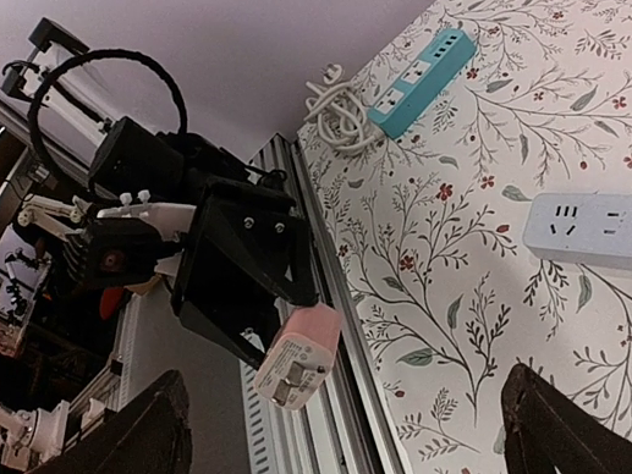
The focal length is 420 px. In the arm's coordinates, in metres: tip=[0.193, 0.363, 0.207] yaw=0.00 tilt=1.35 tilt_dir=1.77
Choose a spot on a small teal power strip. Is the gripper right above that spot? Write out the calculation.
Small teal power strip: pixel (449, 53)
Spot straight below the gripper: (559, 448)
Gap right in the picture: about 0.035 m (as if seen from straight overhead; perspective puts the point's pixel left of the landing spot)
Gap up in the picture: about 0.417 m
Picture right, in the arm's axes = (cos(yaw), sin(yaw)) = (cos(0.00), sin(0.00)) = (1.000, 0.000)
Picture up, in the arm's axes = (-sin(yaw), cos(yaw)) = (0.000, 1.000)
Move = gap right * picture right + gap up * picture up = 0.035 * (1.000, 0.000) + 0.417 * (0.000, 1.000) = (0.035, 0.417) m
Target = tip + move = (0.193, 0.363) + (0.035, 0.417) = (0.228, 0.780) m
Length of the move = sqrt(0.035^2 + 0.417^2) = 0.418 m
Lined up (within 0.02 m)? 0.418 >= 0.02, so no
